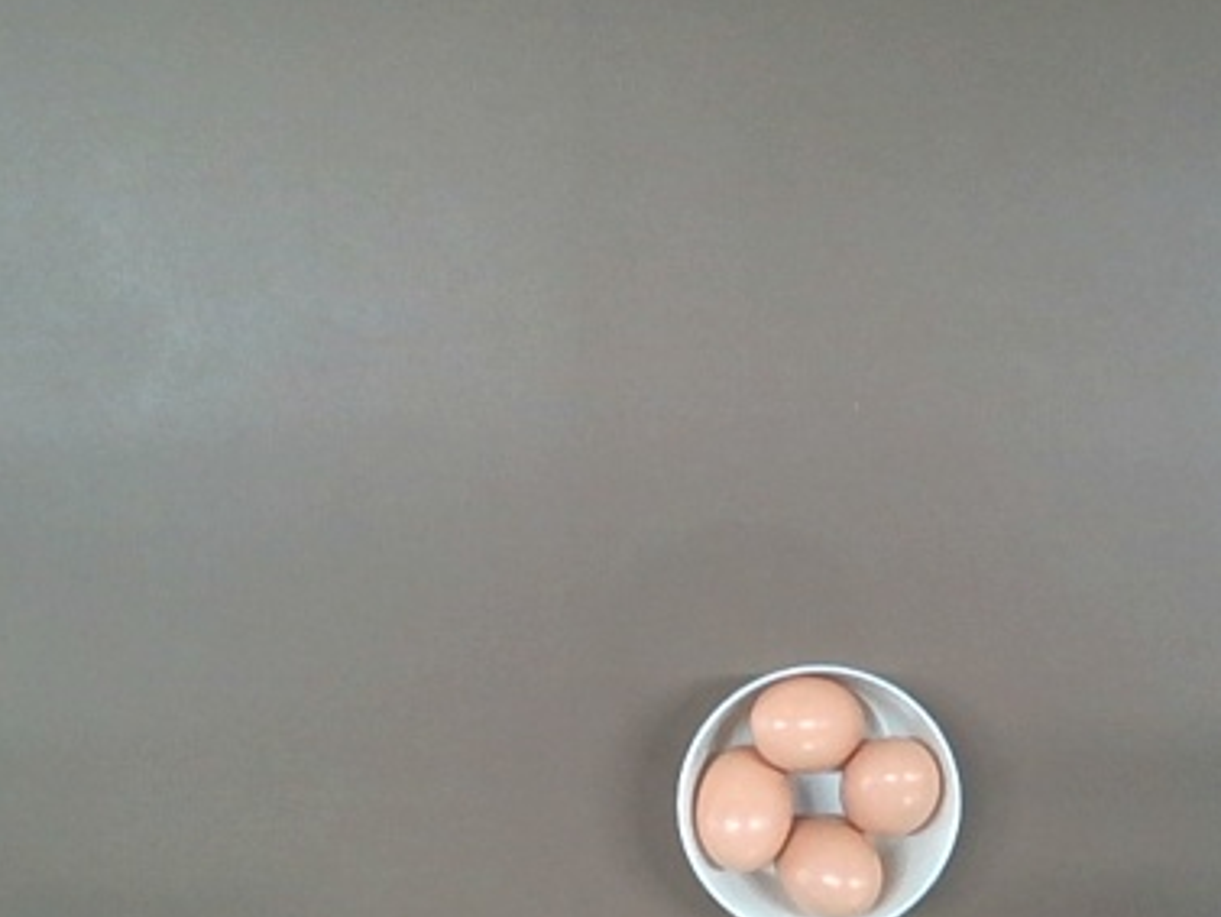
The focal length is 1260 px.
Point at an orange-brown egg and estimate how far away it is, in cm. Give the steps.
Location: (743, 798)
Endpoints: (743, 750), (743, 870)
Size in pixels = 870 − 750 = 120 px
Real size ≈ 5.1 cm
Depth = focal length × real size / size in pixels = 1260 × 5.1 / 120 = 53.5 cm
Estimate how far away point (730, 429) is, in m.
0.55
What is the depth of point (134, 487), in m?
0.56
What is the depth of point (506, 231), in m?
0.54
